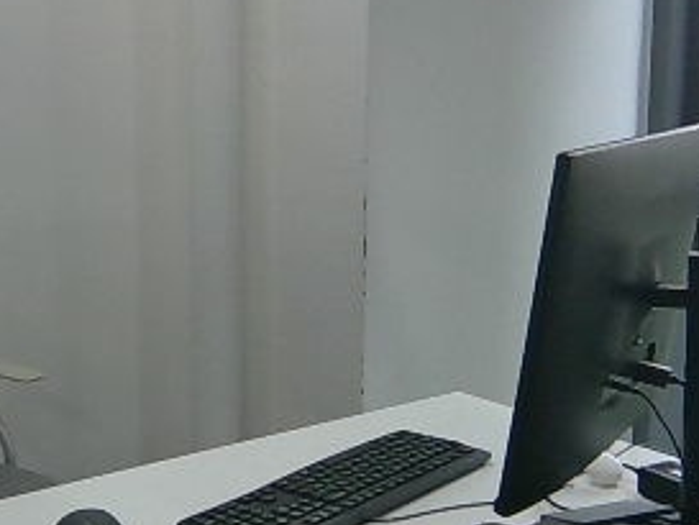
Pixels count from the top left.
**Identify the one closer to the camera: the spot at (206,11) or the spot at (592,336).**
spot at (592,336)

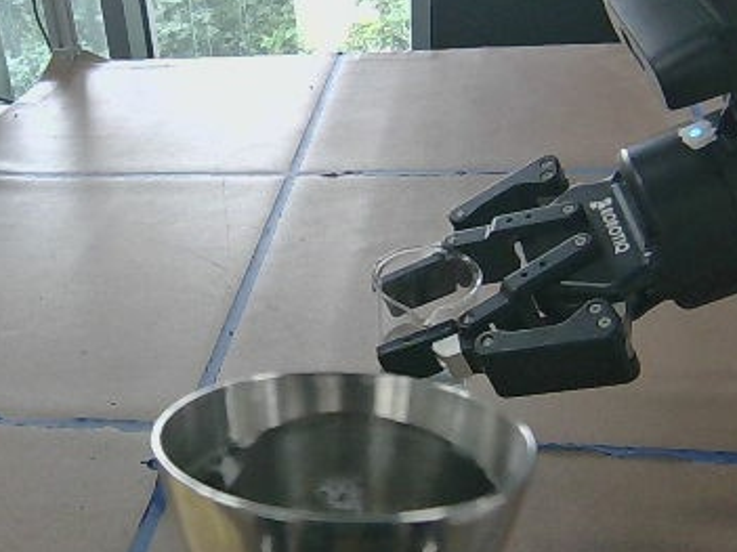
**Identify the one closer to the camera: the spot at (714,78) or the spot at (103,527).**
spot at (714,78)

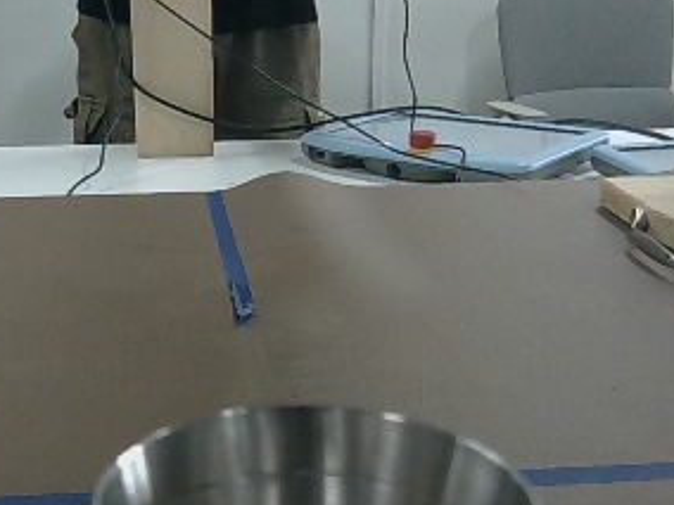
**Identify the one closer to the camera: the spot at (98,404) or the spot at (407,288).**
spot at (98,404)

